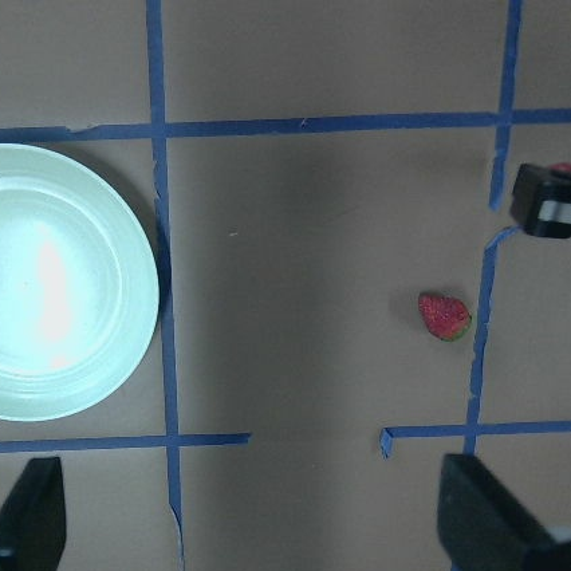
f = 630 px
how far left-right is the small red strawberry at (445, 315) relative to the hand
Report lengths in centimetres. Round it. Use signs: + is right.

15

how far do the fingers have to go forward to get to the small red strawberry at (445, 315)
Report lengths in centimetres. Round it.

30

